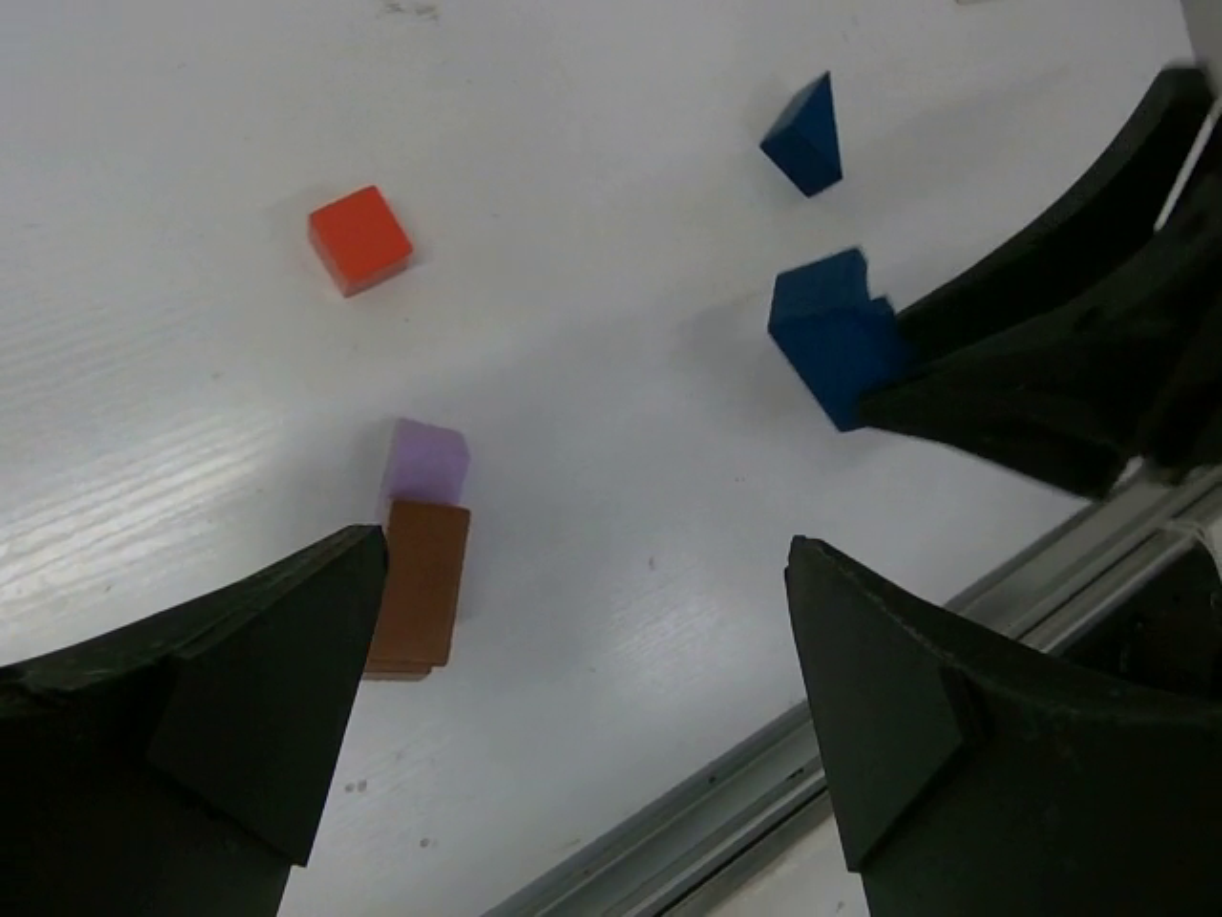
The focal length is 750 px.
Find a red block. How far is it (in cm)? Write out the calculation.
Position in the image: (359, 237)
Edge pixels: (322, 259), (397, 221)
Span in the image = √((397 - 322)² + (259 - 221)²) = 84 px
Actual span ≈ 3.3 cm
Depth = focal length × actual span / span in the image = 750 × 3.3 / 84 = 29.5 cm
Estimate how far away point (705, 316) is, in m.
0.382
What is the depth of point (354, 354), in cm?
31.7
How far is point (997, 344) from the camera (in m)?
0.224
